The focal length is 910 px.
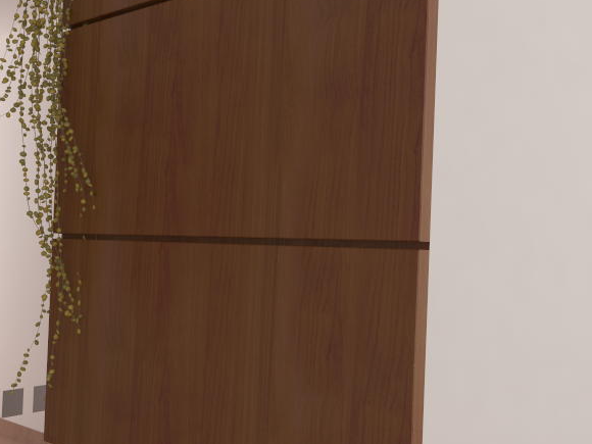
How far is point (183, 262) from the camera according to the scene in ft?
4.73

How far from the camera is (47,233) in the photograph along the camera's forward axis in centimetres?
526

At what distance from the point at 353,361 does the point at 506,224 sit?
284 millimetres

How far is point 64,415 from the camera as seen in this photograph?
168 cm

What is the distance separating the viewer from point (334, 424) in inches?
46.7

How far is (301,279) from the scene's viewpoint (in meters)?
1.24

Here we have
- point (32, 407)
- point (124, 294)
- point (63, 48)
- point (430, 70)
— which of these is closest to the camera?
point (430, 70)

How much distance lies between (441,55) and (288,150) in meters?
0.26

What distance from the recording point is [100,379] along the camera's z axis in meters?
1.60

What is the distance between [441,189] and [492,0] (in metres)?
0.28

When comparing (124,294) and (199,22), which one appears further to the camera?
(124,294)

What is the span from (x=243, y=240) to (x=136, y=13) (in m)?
0.48

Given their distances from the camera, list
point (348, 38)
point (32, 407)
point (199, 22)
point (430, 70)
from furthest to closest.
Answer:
1. point (32, 407)
2. point (199, 22)
3. point (348, 38)
4. point (430, 70)

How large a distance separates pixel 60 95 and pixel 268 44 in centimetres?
58

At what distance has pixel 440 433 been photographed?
3.71 ft

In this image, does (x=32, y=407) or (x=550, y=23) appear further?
(x=32, y=407)

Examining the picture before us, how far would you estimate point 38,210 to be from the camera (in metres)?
5.35

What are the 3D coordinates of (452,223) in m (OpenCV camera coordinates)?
(0.20, 0.00, 1.14)

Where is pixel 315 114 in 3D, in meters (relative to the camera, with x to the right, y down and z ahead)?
(0.03, -0.15, 1.24)

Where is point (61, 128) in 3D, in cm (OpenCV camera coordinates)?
(-43, -17, 166)

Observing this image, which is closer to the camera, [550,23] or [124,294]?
[550,23]

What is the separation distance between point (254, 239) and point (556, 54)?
52 cm

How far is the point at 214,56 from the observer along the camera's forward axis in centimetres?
141
